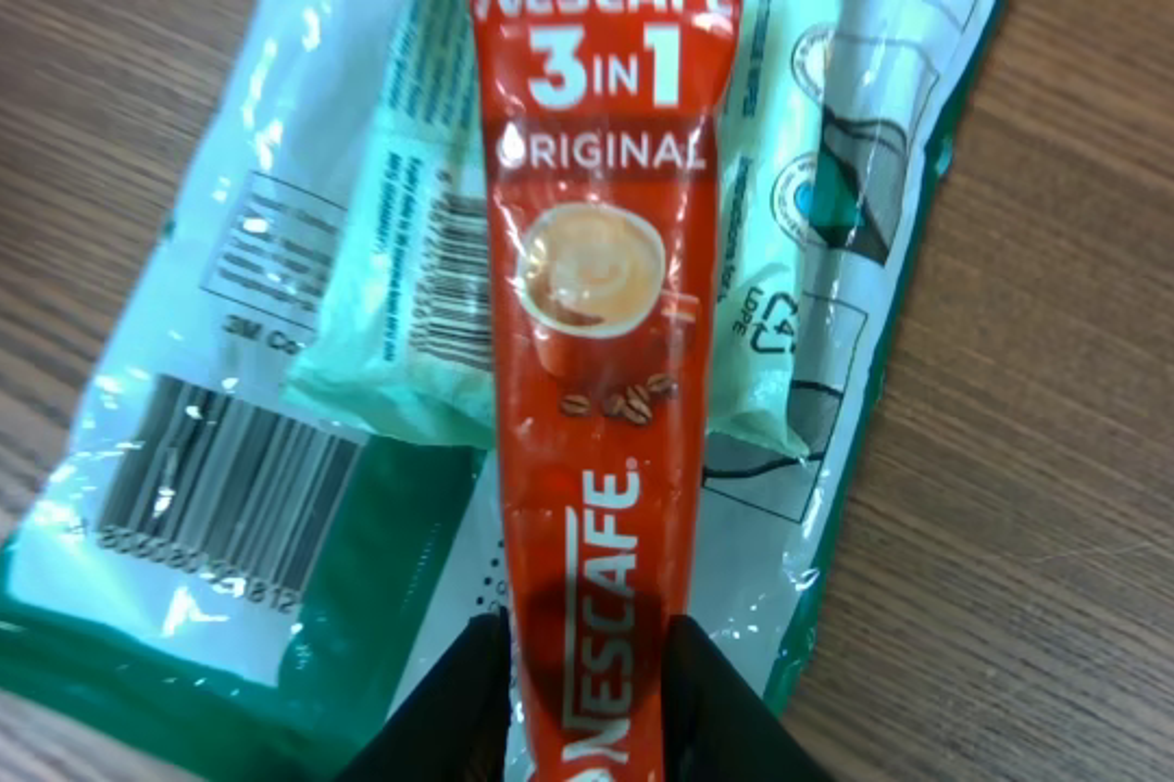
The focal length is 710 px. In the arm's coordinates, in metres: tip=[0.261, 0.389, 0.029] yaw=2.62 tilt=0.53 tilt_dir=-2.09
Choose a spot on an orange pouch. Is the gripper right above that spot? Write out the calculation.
Orange pouch: pixel (603, 68)
Going straight down, the gripper lands at: (583, 639)
Error right in the image ≈ 0.002 m
Error up in the image ≈ 0.070 m
Image right, in the arm's axes = (cos(yaw), sin(yaw)) = (cos(2.62), sin(2.62)) = (-0.867, 0.498)
Image up, in the arm's axes = (-sin(yaw), cos(yaw)) = (-0.498, -0.867)
Move = error right × image right + error up × image up = 0.002 × (-0.867, 0.498) + 0.070 × (-0.498, -0.867) = (-0.037, -0.060) m
Target = tip + move = (0.261, 0.389) + (-0.037, -0.060) = (0.224, 0.329) m
Distance to move = √((-0.037)² + (-0.060)²) = 0.070 m
Lined up (within 0.02 m)? 0.070 ≥ 0.02, so no
